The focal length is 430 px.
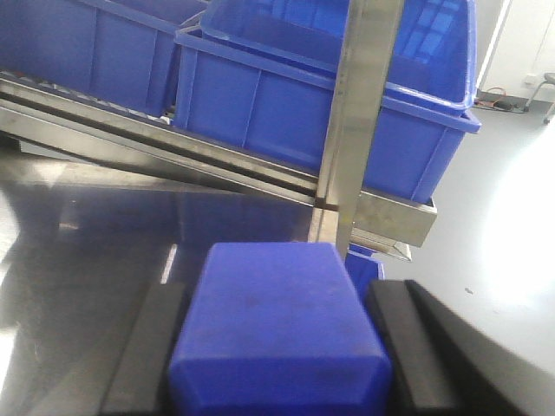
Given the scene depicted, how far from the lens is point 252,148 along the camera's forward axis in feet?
2.284

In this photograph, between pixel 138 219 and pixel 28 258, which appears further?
pixel 138 219

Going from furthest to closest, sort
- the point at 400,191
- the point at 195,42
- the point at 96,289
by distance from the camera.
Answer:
1. the point at 400,191
2. the point at 195,42
3. the point at 96,289

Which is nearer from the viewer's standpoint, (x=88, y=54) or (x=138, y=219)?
(x=138, y=219)

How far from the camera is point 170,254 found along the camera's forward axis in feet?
1.616

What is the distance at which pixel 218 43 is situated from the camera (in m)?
0.632

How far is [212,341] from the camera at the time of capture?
3.25 inches

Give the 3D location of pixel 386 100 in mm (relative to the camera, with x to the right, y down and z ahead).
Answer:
(153, -133, 607)

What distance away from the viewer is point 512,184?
2.599 metres

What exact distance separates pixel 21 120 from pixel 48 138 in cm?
4.6

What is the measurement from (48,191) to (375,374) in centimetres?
60.0

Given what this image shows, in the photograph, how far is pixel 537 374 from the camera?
0.071 meters

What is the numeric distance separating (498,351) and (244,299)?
51mm

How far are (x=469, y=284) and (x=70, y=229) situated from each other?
1.595m

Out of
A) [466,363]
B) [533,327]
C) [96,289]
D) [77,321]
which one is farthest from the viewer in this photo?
[533,327]

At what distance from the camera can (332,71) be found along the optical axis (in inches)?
24.45

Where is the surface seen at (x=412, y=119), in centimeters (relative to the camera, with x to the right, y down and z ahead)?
(19.6, -10.9, 62.8)

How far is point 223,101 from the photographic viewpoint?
672mm

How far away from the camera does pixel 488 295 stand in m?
1.664

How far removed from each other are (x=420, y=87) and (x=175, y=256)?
2.051 ft

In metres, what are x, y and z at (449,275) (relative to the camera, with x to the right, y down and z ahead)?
(0.695, 0.329, 1.747)

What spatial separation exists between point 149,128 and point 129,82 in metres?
0.115
